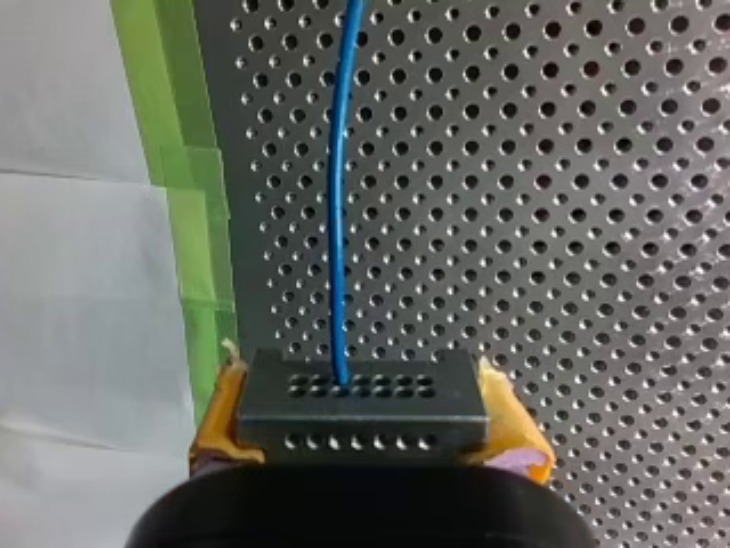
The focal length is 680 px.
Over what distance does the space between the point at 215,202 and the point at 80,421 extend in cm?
25.7

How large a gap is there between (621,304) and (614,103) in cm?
12.0

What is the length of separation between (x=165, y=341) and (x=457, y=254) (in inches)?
8.93

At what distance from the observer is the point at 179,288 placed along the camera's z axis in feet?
1.56

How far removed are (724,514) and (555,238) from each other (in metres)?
0.23

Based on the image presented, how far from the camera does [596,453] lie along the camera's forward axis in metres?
0.47

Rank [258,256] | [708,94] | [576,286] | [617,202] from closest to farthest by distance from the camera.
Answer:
[708,94] → [617,202] → [576,286] → [258,256]

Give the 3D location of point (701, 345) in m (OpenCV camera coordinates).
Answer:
(0.202, 0.043, 0.418)

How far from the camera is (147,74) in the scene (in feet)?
1.35

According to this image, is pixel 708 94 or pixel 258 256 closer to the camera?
pixel 708 94

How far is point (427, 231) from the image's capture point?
1.375 ft

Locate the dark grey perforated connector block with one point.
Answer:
[363, 396]

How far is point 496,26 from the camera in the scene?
14.24 inches

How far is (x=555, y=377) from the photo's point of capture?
44.5 centimetres

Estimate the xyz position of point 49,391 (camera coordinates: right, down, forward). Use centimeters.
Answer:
(-26.3, 9.8, 56.7)

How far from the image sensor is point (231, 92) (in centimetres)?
40.5

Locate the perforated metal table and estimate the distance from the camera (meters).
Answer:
(605, 229), 0.397 meters

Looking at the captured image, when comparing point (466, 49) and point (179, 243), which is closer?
point (466, 49)

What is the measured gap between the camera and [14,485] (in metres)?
0.64
